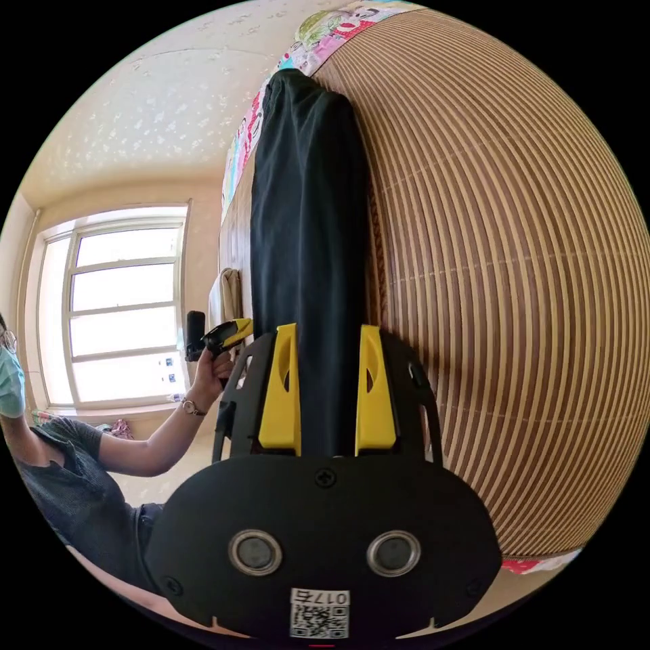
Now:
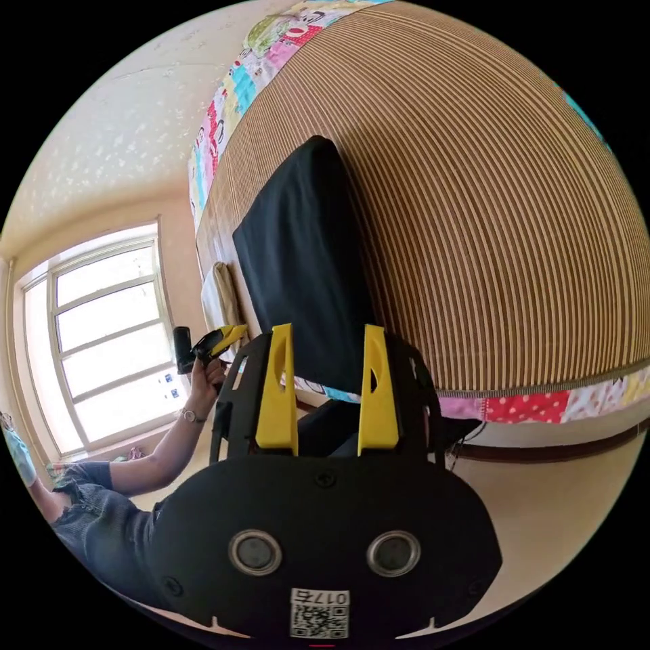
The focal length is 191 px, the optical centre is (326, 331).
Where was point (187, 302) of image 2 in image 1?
[201, 293]
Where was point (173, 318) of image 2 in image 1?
[185, 305]
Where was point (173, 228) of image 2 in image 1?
[202, 215]
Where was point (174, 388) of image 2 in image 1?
[172, 373]
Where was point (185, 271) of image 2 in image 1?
[206, 260]
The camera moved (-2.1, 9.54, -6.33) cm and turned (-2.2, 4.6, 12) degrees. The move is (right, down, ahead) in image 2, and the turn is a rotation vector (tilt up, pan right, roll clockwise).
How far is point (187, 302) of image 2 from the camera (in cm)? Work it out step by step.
Same point in image 1: (201, 293)
Lens distortion: too large to triangulate
Estimated depth ≈ 124.3 cm
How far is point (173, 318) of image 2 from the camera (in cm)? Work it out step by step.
Same point in image 1: (185, 305)
Lens distortion: too large to triangulate
Estimated depth ≈ 118.1 cm
